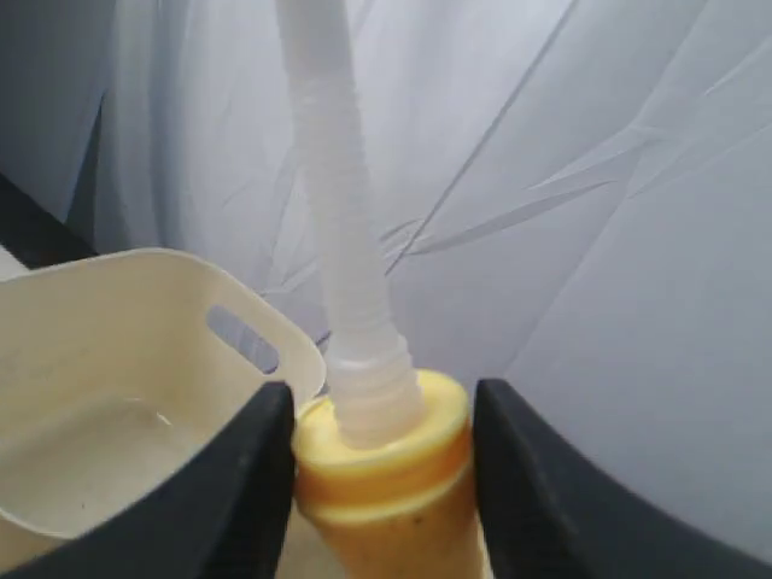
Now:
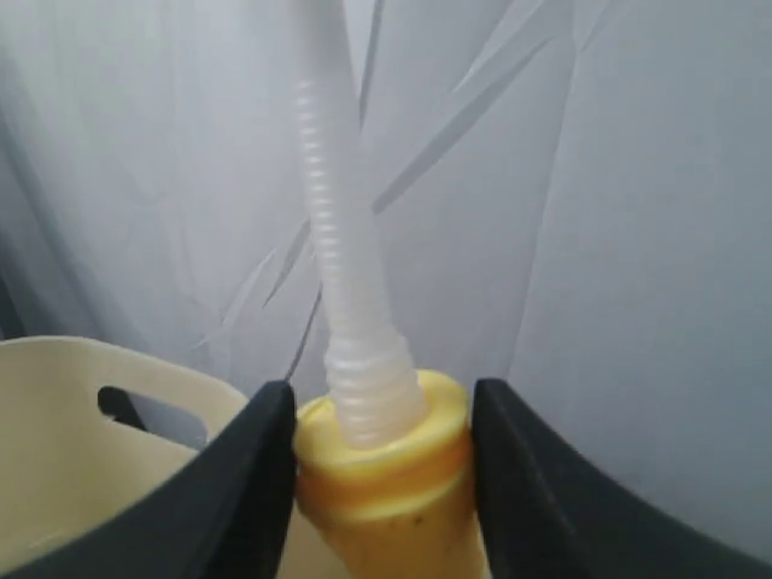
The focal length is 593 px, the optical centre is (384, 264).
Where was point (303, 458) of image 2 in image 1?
moved
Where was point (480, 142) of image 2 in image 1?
[535, 231]
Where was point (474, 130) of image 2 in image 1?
[534, 221]
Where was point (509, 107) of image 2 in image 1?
[565, 216]
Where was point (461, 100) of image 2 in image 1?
[532, 197]
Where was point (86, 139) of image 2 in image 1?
[232, 107]
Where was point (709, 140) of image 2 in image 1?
[693, 293]
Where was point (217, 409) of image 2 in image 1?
[294, 351]
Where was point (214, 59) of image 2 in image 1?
[362, 94]
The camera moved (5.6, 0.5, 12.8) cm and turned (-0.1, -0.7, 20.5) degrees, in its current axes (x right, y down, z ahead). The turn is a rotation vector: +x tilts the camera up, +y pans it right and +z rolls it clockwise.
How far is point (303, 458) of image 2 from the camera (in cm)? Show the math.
Same point in image 1: it moved, so can't triangulate
Depth by eye ≈ 10.7 cm
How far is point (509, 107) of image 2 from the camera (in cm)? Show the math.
Same point in image 1: (565, 216)
Lens distortion: small
With the camera's turn undone = (565, 216) rotated by (0.1, 0.7, -20.5) degrees = (544, 153)
Disparity in y = 153 − 107 = 46 px
Pixels from centre = 153 − 264 = -111 px
Depth = (focal length × move down − pixels from centre × move ahead) / disparity = (593 × 0.5 − (-111) × 12.8) / 46 = (296.5 − (-1420.8)) / 46 = 1717.3 / 46 = 37.3 cm
